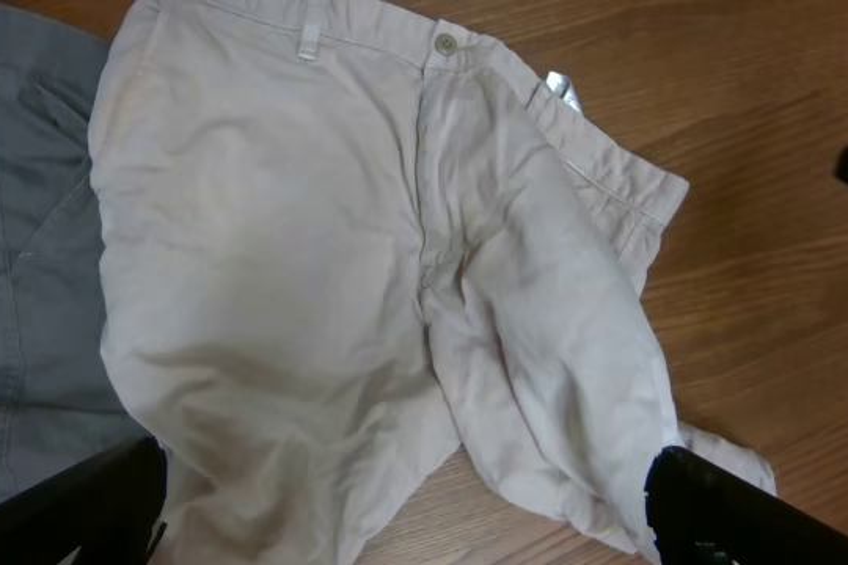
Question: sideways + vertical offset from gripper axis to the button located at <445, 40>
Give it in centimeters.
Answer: 2.7 cm right, then 6.9 cm up

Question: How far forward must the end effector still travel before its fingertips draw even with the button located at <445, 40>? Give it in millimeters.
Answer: 371 mm

